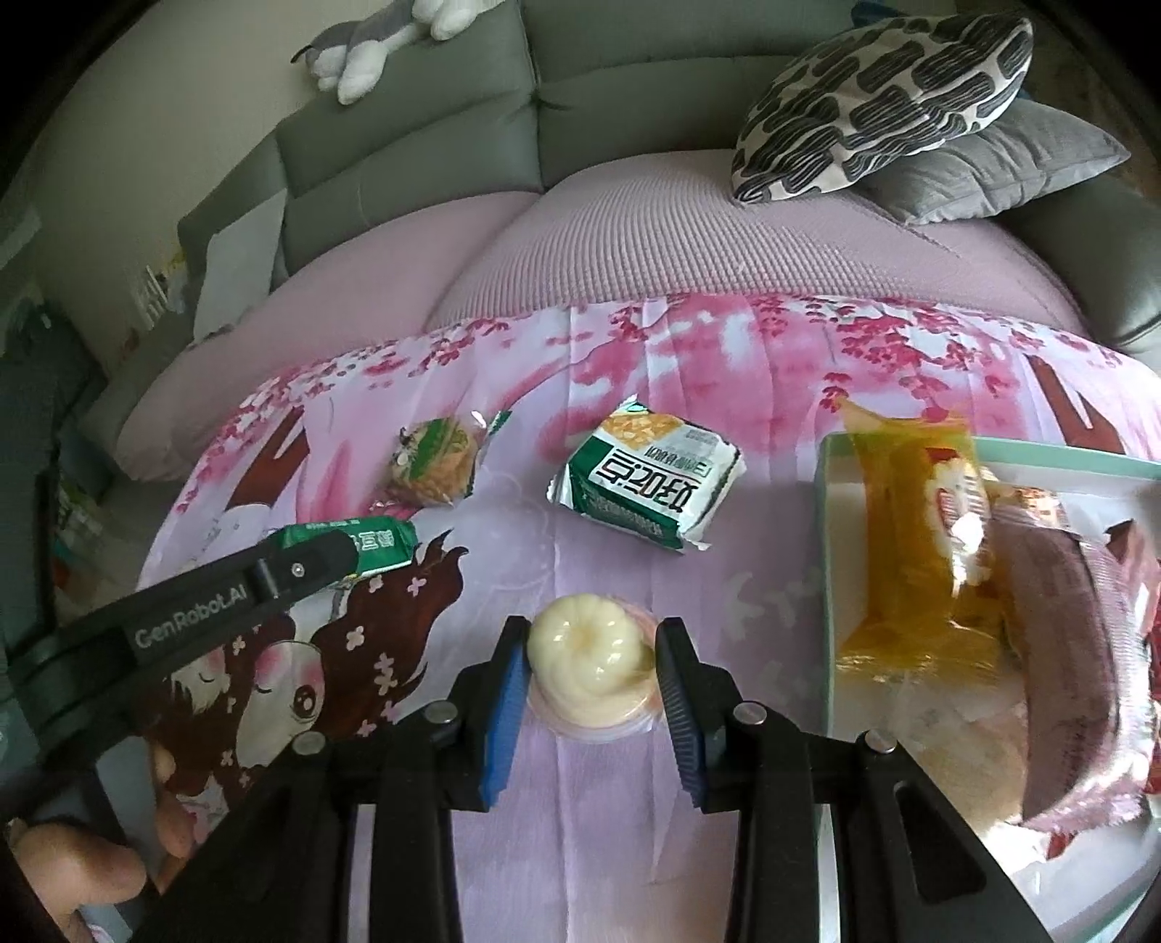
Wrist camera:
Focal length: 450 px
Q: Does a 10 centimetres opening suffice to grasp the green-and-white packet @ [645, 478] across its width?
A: yes
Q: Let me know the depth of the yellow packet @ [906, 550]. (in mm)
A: Maybe 112 millimetres.
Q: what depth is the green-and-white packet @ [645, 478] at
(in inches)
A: That's 7.0 inches.
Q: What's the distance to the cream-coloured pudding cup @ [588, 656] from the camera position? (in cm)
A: The cream-coloured pudding cup @ [588, 656] sits about 10.6 centimetres away.
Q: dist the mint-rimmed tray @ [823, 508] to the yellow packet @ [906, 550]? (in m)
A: It comes to 0.040 metres.
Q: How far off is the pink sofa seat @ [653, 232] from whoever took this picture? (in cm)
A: Estimated at 35.4 centimetres.
